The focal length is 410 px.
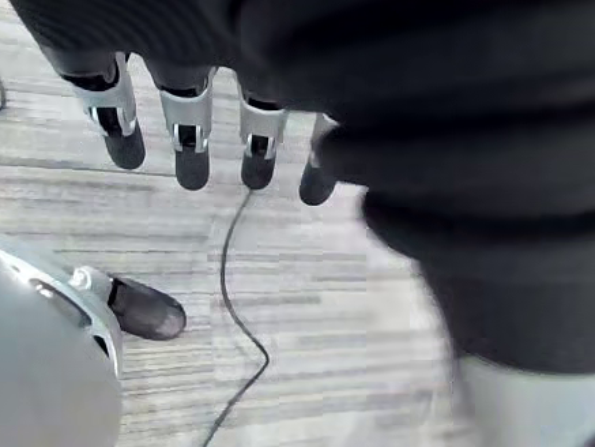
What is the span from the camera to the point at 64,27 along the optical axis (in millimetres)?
80

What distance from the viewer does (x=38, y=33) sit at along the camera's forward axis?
8.5 cm

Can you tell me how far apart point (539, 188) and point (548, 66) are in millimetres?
21

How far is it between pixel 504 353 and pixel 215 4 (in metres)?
0.11

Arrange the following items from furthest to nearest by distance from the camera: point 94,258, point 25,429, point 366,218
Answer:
point 94,258 → point 25,429 → point 366,218

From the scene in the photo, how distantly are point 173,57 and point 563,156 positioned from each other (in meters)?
0.07

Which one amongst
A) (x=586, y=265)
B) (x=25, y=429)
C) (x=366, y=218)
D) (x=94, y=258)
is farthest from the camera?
(x=94, y=258)

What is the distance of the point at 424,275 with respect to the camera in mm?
103

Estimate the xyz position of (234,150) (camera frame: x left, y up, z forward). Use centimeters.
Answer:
(10.1, 11.7, 66.9)

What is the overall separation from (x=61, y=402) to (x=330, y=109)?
0.499ft

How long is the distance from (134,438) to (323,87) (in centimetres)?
57.9

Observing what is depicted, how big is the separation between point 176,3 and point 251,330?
56.8cm

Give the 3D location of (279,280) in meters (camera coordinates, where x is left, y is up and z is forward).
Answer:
(0.027, -0.089, 0.633)

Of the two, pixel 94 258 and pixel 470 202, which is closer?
pixel 470 202

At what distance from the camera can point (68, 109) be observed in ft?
2.00

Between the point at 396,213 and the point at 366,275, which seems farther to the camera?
the point at 366,275

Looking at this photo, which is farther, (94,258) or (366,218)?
(94,258)

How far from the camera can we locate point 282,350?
1.985 ft

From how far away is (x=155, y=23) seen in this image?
0.07m

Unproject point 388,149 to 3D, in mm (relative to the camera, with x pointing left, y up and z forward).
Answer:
(-18, 15, 83)

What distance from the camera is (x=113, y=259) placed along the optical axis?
1.870ft

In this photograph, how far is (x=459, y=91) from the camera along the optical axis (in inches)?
2.75

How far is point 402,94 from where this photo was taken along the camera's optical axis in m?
0.07
